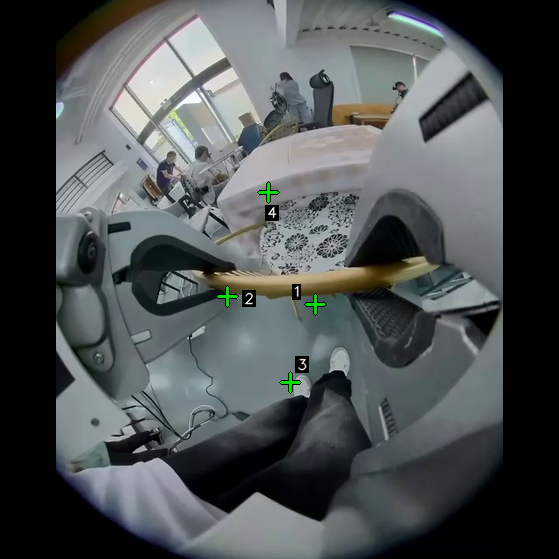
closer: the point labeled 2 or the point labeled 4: the point labeled 2
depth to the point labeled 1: 83.8 centimeters
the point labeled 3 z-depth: 67.1 centimeters
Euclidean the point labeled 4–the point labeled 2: 36.3 centimeters
